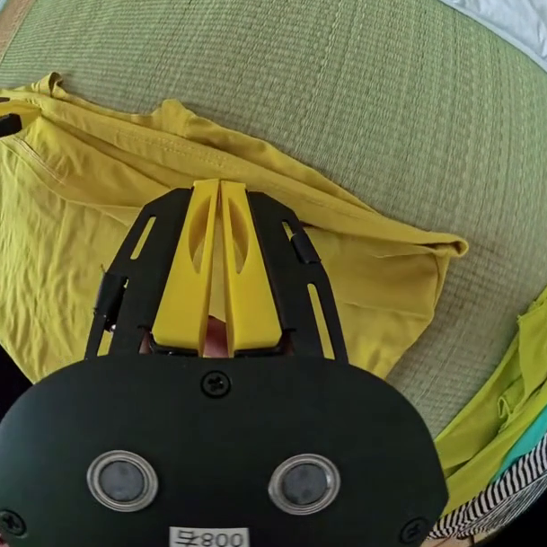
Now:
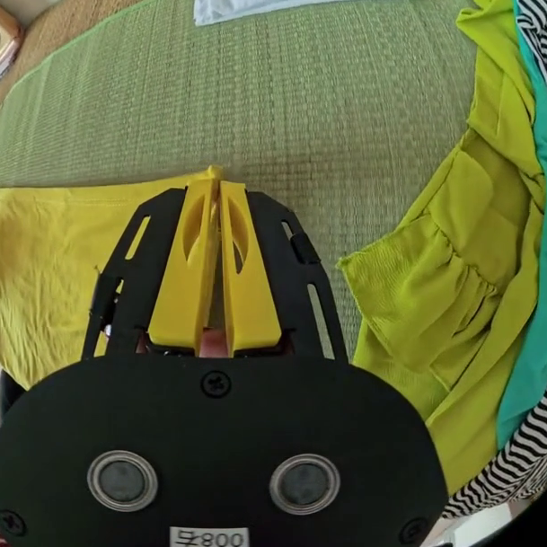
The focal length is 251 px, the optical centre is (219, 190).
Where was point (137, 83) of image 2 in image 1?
[343, 9]
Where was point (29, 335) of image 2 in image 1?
[27, 285]
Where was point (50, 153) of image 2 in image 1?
[146, 37]
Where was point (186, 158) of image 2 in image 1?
[412, 144]
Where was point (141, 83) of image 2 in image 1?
[349, 12]
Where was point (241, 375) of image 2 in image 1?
on the gripper
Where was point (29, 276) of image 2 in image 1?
[51, 204]
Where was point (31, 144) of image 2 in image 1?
[107, 18]
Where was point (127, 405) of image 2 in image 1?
on the gripper
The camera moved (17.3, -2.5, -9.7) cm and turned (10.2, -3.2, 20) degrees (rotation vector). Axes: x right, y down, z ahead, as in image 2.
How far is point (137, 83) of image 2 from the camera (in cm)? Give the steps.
Match in image 1: (343, 9)
Lens distortion: too large to triangulate
Depth by eye ≈ 30.2 cm
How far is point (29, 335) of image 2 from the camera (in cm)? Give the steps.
Match in image 1: (27, 285)
Lens distortion: too large to triangulate
Depth by eye ≈ 32.5 cm
